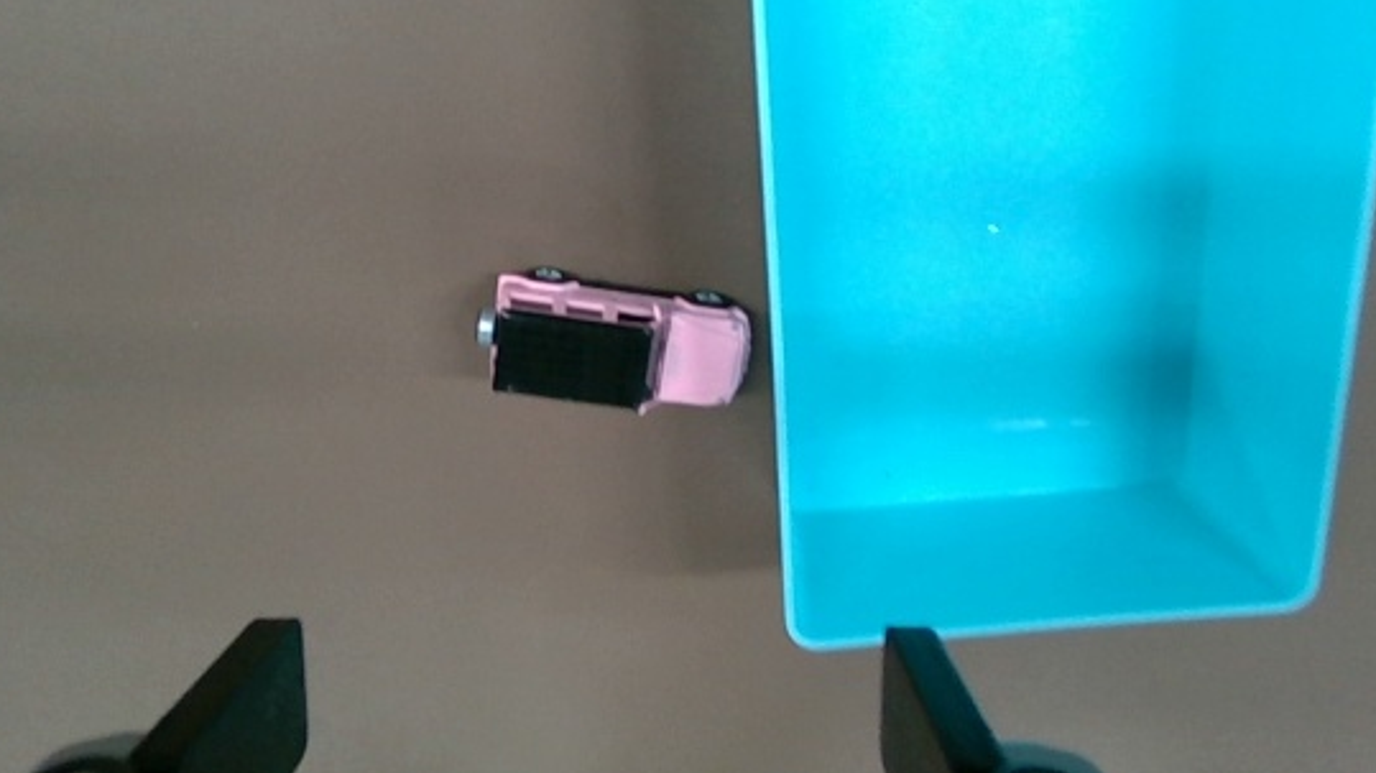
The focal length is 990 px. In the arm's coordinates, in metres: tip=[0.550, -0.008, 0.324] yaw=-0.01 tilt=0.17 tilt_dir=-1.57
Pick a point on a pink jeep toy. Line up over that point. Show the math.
Pink jeep toy: at (611, 353)
Going straight down, the gripper lands at: (635, 211)
Offset right in the picture ≈ -0.011 m
Offset up in the picture ≈ -0.058 m
Picture right, in the arm's axes = (cos(yaw), sin(yaw)) = (cos(-0.01), sin(-0.01)) = (1.000, -0.010)
Picture up, in the arm's axes = (-sin(yaw), cos(yaw)) = (0.010, 1.000)
Move = offset right * picture right + offset up * picture up = -0.011 * (1.000, -0.010) + (-0.058) * (0.010, 1.000) = (-0.012, -0.058) m
Goal = tip + move = (0.550, -0.008) + (-0.012, -0.058) = (0.538, -0.066) m
Length of the move = sqrt((-0.012)^2 + (-0.058)^2) = 0.059 m
Lined up before moving (within 0.02 m)? 0.059 >= 0.02, so no
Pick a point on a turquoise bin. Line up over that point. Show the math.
Turquoise bin: at (994, 179)
Going straight down, the gripper lands at: (635, 211)
Offset right in the picture ≈ 0.176 m
Offset up in the picture ≈ 0.013 m
Picture right, in the arm's axes = (cos(yaw), sin(yaw)) = (cos(-0.01), sin(-0.01)) = (1.000, -0.010)
Picture up, in the arm's axes = (-sin(yaw), cos(yaw)) = (0.010, 1.000)
Move = offset right * picture right + offset up * picture up = 0.176 * (1.000, -0.010) + 0.013 * (0.010, 1.000) = (0.176, 0.011) m
Goal = tip + move = (0.550, -0.008) + (0.176, 0.011) = (0.726, 0.003) m
Length of the move = sqrt(0.176^2 + 0.011^2) = 0.176 m
Lined up before moving (within 0.02 m)? 0.176 >= 0.02, so no
